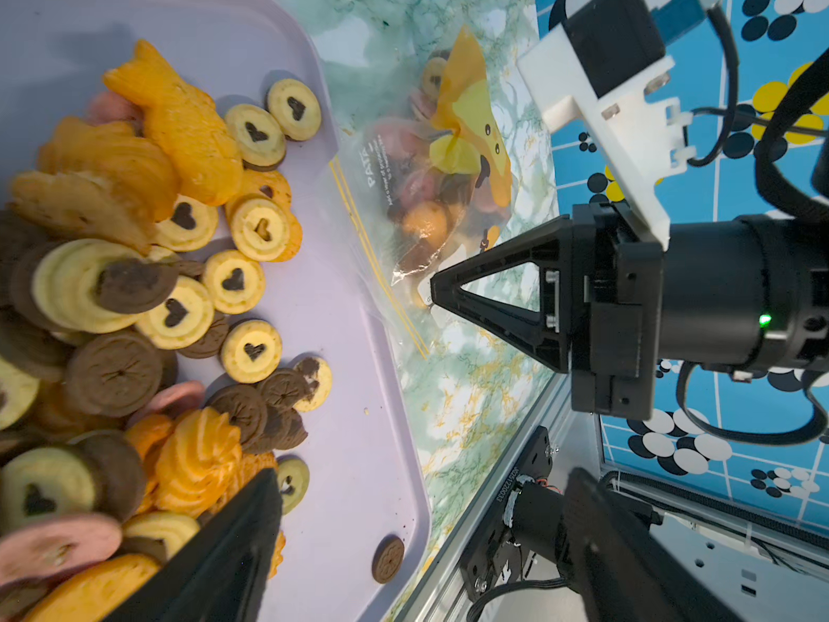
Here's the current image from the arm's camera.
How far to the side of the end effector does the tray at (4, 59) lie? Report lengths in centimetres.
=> left 14.7 cm
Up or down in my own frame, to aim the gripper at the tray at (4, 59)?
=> up
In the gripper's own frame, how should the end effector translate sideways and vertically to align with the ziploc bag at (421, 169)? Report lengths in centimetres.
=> right 0.5 cm, up 4.5 cm
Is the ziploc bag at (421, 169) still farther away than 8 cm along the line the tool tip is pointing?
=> yes
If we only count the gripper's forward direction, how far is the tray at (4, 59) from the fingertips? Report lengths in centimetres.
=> 8.5 cm
